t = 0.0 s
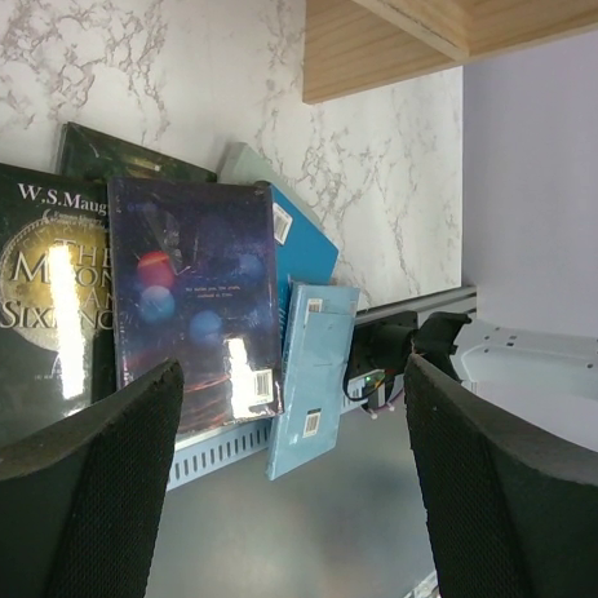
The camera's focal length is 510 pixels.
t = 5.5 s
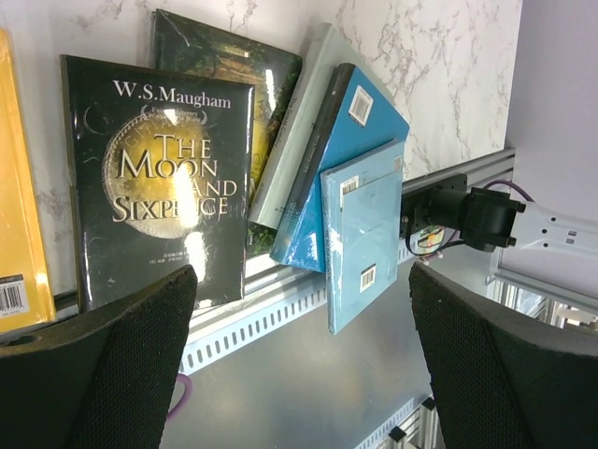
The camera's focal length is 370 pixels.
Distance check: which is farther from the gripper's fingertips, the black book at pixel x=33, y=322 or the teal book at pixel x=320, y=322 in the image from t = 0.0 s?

the teal book

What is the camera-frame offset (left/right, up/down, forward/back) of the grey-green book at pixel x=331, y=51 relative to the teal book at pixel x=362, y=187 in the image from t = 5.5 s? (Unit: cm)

left 3.7 cm, up 14.0 cm, back 3.1 cm

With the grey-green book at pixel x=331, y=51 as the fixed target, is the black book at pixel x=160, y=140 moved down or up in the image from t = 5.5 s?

up

